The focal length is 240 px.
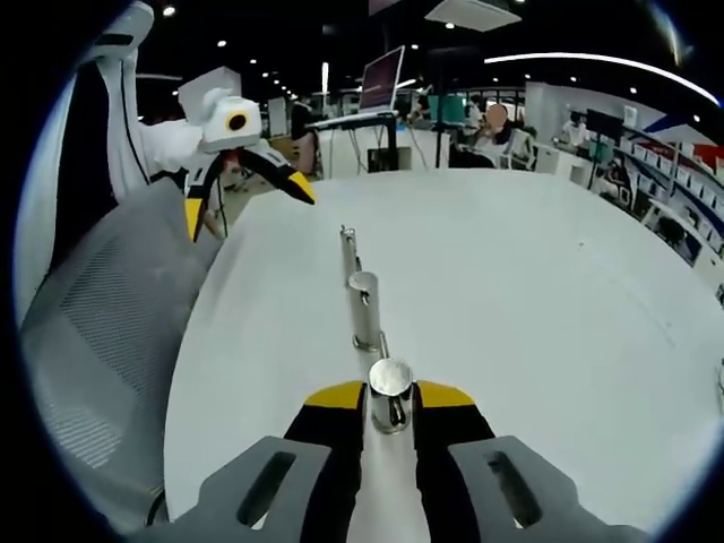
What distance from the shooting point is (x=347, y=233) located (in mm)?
208

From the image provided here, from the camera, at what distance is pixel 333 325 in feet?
0.682

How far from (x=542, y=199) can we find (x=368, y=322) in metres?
0.564

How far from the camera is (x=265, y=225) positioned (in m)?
0.392

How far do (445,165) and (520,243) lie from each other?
82.01 inches

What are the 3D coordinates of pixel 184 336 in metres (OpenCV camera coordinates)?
(-0.209, 0.065, 0.194)

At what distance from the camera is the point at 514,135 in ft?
7.191

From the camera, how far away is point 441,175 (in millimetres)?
587

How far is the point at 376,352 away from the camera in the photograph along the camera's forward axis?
7.20 inches

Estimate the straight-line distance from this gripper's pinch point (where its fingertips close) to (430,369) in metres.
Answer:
0.056

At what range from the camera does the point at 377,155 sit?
215.8 centimetres

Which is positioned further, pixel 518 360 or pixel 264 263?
pixel 264 263

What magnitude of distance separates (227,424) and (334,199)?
1.413ft

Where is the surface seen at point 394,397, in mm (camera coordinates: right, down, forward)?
(8, 58, 105)

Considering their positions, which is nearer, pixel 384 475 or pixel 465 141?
pixel 384 475

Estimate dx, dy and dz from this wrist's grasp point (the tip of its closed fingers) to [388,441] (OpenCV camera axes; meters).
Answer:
(0.003, 0.042, 0.000)

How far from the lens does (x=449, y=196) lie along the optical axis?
45.8cm

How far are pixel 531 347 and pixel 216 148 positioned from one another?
39.3cm

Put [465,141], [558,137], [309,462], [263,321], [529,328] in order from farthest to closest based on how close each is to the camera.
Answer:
[558,137] → [465,141] → [263,321] → [529,328] → [309,462]

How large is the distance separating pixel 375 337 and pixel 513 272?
189 millimetres

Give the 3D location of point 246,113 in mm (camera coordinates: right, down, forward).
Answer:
(-149, -186, 197)

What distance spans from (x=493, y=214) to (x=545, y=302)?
22.7 cm

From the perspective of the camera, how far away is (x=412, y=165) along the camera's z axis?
207.9 centimetres

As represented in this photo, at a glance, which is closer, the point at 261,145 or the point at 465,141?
the point at 261,145

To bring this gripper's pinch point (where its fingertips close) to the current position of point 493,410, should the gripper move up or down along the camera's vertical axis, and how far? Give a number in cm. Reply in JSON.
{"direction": "down", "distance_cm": 3.1}

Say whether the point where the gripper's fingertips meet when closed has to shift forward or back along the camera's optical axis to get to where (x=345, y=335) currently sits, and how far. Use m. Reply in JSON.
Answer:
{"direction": "forward", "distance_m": 0.073}

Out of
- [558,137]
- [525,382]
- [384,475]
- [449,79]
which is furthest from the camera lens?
[558,137]
